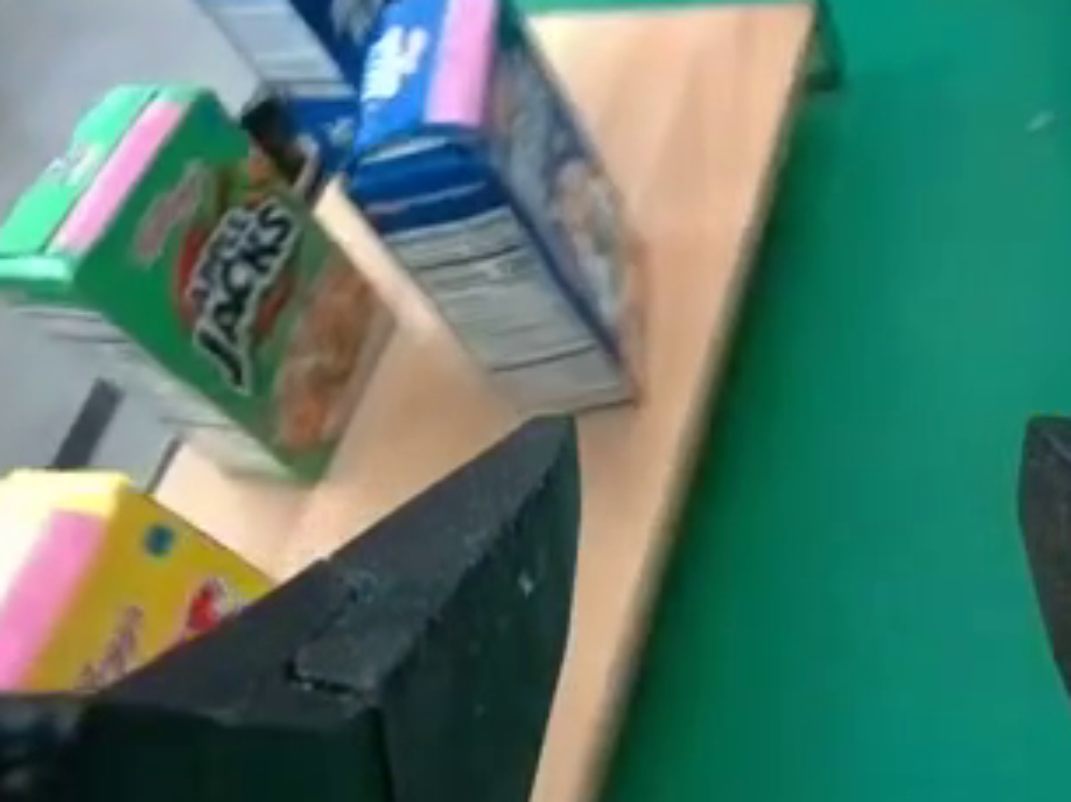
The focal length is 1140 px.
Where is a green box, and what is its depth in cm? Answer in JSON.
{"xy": [166, 257], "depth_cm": 32.5}
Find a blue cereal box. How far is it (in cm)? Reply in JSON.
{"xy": [484, 190], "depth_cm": 28.8}
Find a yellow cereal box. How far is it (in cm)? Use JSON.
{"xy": [85, 583], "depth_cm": 23.3}
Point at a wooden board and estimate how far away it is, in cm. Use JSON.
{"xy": [677, 78], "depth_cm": 45.9}
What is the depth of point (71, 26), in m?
2.491
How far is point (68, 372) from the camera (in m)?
1.787
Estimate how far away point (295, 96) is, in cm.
41.2
